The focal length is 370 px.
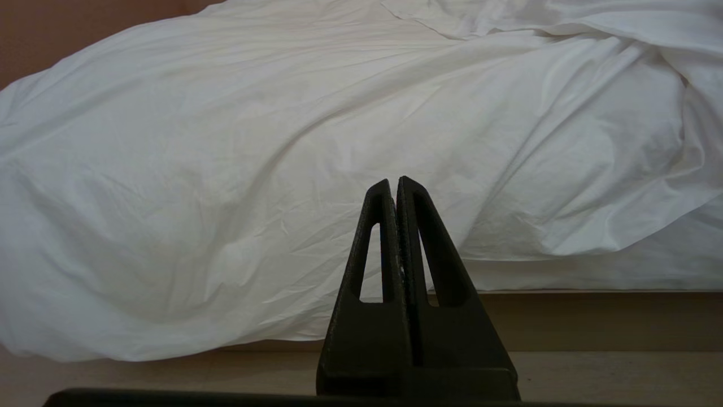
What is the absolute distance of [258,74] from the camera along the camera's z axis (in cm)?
48.3

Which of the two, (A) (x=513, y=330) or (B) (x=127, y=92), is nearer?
(B) (x=127, y=92)

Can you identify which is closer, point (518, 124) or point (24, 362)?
point (518, 124)

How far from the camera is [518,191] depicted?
0.415m

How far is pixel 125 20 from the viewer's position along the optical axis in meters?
1.775

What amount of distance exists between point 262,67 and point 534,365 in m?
0.805

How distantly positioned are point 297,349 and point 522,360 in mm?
497

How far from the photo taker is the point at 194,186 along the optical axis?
0.430 m

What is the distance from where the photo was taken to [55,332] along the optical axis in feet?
1.719

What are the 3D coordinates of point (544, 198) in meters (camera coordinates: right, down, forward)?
(0.209, -0.010, 0.418)

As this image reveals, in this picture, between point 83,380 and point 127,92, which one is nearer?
point 127,92

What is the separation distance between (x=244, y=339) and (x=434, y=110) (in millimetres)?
386

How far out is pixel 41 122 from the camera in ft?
1.630

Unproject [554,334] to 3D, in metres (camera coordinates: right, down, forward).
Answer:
(0.410, 0.270, 0.772)

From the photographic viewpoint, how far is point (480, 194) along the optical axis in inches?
15.69

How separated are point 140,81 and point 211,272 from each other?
11.55 inches

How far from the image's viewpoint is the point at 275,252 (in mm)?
440

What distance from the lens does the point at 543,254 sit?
1.456ft

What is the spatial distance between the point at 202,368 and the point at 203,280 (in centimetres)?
44.4

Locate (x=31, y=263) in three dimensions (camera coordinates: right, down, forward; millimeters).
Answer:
(-446, 75, 491)

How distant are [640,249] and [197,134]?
619mm

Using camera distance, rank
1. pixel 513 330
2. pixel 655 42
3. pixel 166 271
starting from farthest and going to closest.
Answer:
pixel 513 330, pixel 166 271, pixel 655 42

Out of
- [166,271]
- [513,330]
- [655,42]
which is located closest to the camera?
[655,42]
